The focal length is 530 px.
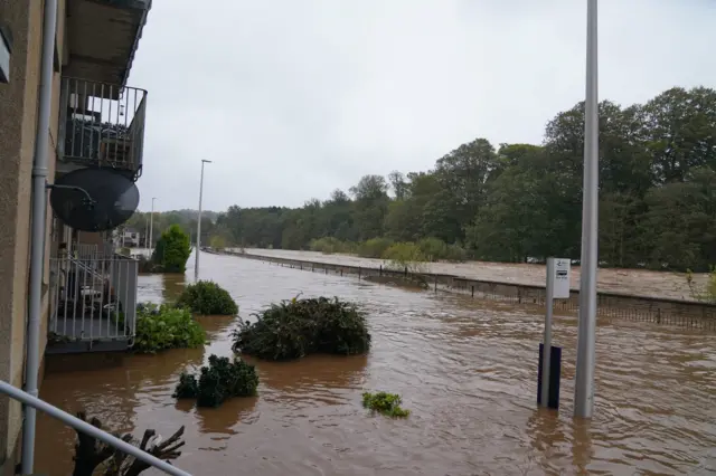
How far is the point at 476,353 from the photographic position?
10.9m

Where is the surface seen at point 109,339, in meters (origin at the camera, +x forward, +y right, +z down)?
(7.31, -3.42, 1.39)

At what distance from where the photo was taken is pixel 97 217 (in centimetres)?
476

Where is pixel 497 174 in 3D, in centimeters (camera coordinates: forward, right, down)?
(6962, 1820, -826)

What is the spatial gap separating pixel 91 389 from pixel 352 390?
3.53m

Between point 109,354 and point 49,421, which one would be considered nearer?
point 49,421

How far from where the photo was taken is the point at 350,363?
9586 millimetres

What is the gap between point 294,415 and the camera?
6473mm

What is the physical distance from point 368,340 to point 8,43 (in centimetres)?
867

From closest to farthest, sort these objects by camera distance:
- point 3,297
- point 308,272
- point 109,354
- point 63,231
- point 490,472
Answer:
point 3,297 < point 490,472 < point 109,354 < point 63,231 < point 308,272

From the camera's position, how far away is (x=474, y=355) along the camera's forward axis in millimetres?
10664

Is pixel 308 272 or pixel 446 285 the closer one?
pixel 446 285

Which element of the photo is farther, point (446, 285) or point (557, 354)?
point (446, 285)

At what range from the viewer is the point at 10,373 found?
11.4 ft

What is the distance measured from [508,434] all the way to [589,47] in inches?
196

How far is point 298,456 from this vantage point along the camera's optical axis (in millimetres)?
5180

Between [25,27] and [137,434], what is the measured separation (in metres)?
4.01

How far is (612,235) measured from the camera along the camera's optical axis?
44.9 m

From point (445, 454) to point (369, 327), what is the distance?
8494 mm

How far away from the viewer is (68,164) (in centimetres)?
722

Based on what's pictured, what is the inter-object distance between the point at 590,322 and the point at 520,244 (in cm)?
4810

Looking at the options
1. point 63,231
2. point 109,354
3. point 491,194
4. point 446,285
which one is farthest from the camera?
point 491,194

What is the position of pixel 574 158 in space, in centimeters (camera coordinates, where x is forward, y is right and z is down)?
(5031, 2044, -755)
